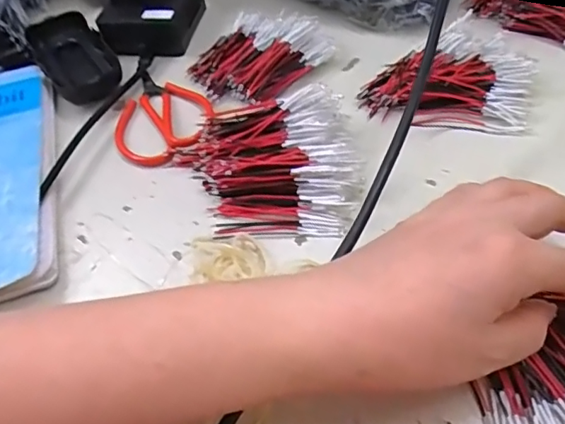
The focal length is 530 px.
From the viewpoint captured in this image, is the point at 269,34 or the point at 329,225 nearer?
the point at 329,225

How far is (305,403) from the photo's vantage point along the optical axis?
263 mm

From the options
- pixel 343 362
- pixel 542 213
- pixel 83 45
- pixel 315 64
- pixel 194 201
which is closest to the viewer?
pixel 343 362

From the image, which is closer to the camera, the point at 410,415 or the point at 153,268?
the point at 410,415

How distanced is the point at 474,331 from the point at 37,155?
31.6 centimetres

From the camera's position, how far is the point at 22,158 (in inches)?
14.69

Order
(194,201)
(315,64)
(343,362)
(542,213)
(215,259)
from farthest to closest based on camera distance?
(315,64) → (194,201) → (215,259) → (542,213) → (343,362)

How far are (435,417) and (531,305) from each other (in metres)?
0.070

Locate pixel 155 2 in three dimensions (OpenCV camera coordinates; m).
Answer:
(-0.107, -0.178, 0.445)

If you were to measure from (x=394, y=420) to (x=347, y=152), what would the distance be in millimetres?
156

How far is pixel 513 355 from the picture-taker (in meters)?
0.221

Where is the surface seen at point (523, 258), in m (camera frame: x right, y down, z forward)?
(0.096, 0.018, 0.209)

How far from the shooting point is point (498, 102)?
361 mm

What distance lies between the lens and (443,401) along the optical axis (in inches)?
10.11

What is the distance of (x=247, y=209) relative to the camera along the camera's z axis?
0.336m

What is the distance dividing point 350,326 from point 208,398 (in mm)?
60

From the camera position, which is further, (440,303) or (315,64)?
(315,64)

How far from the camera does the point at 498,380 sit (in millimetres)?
253

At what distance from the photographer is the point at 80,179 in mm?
375

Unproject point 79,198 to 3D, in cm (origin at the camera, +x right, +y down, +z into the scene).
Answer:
(-13.9, -1.0, 36.2)

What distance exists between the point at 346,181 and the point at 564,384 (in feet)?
0.515

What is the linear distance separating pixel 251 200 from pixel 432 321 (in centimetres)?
16.4

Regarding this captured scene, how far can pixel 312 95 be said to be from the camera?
0.342m
